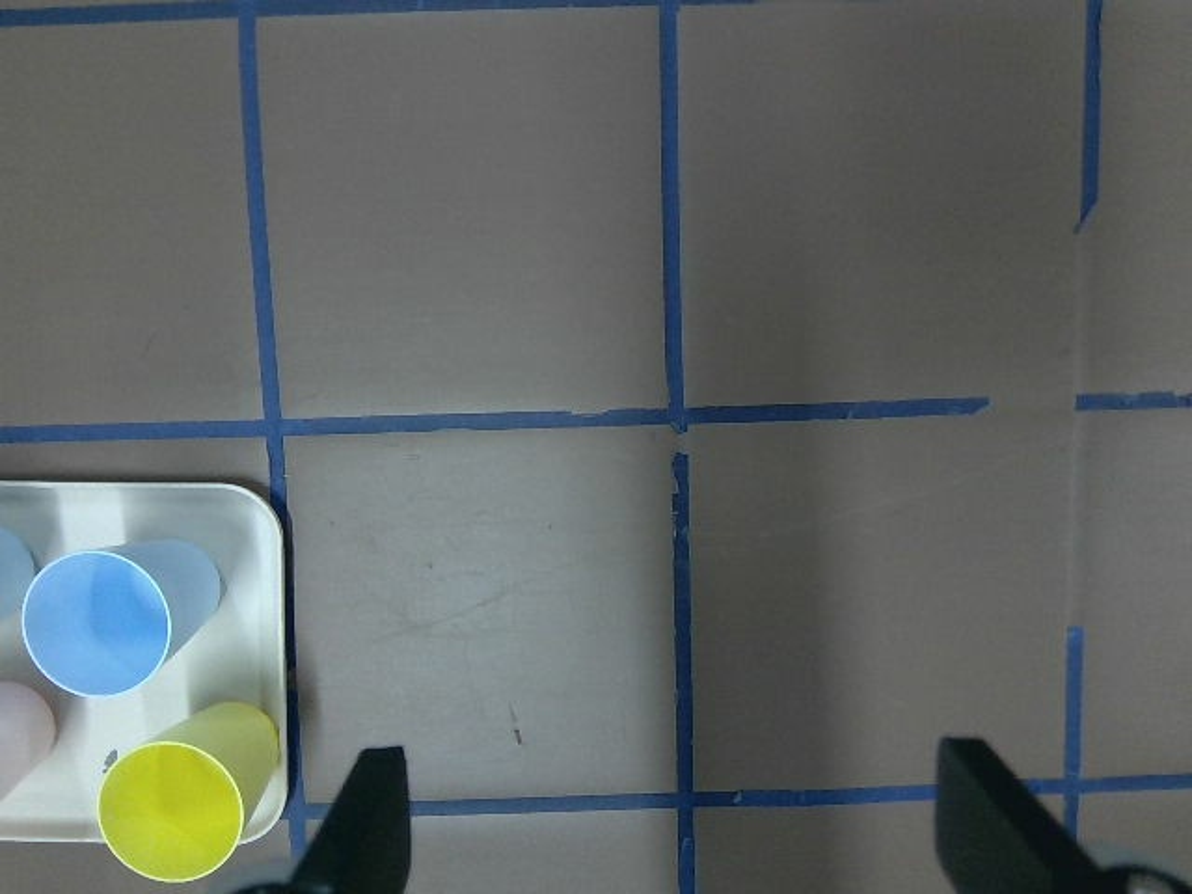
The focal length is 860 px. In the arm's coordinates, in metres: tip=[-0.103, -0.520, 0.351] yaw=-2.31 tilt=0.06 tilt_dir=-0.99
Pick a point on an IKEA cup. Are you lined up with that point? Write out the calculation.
IKEA cup: pixel (108, 613)
Spot straight below the gripper: (618, 514)
Gap right in the image ≈ -0.288 m
Gap up in the image ≈ -0.045 m
Image right, in the arm's axes = (cos(yaw), sin(yaw)) = (cos(-2.31), sin(-2.31)) = (-0.674, -0.739)
Image up, in the arm's axes = (-sin(yaw), cos(yaw)) = (0.739, -0.674)
Move = gap right * image right + gap up * image up = -0.288 * (-0.674, -0.739) + (-0.045) * (0.739, -0.674) = (0.161, 0.243) m
Goal = tip + move = (-0.103, -0.520) + (0.161, 0.243) = (0.058, -0.277) m
Distance to move = sqrt(0.161^2 + 0.243^2) = 0.291 m
Lined up (within 0.02 m)? 0.291 >= 0.02, so no
